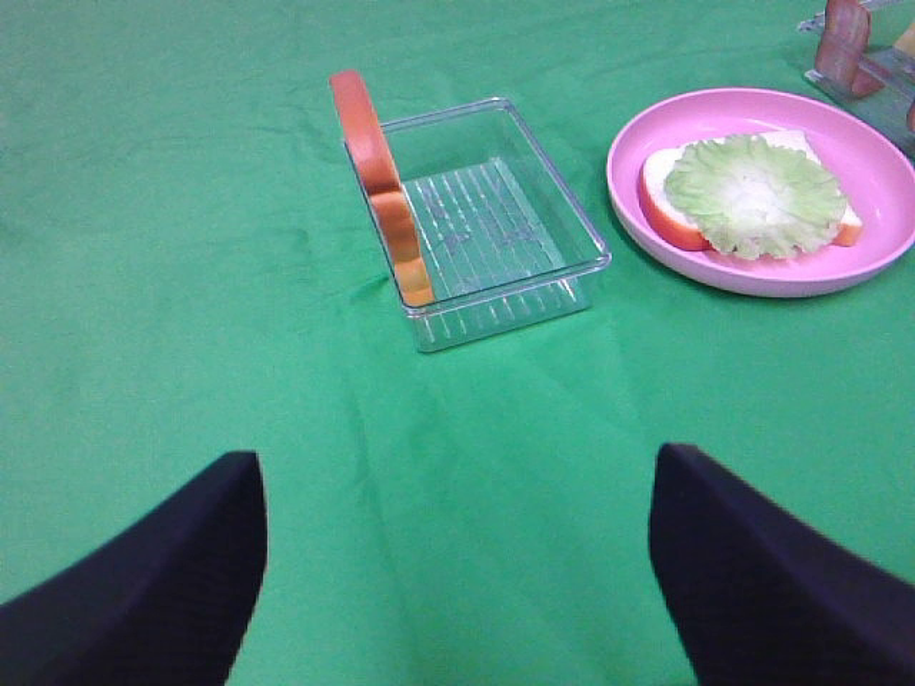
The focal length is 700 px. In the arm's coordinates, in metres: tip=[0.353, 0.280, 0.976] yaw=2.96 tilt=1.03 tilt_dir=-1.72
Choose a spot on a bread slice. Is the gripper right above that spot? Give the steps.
Bread slice: pixel (672, 225)
Spot straight below the gripper: below the image
Error right in the image ≈ 0.142 m
Error up in the image ≈ 0.296 m
Image right, in the arm's axes = (cos(yaw), sin(yaw)) = (cos(2.96), sin(2.96)) = (-0.984, 0.181)
Image up, in the arm's axes = (-sin(yaw), cos(yaw)) = (-0.181, -0.984)
Move = error right · image right + error up · image up = 0.142 · (-0.984, 0.181) + 0.296 · (-0.181, -0.984) = (-0.193, -0.266) m
Target = tip + move = (0.353, 0.280) + (-0.193, -0.266) = (0.160, 0.014) m
Length of the move = √((-0.193)² + (-0.266)²) = 0.329 m
Lined up (within 0.02 m)? 0.329 ≥ 0.02, so no
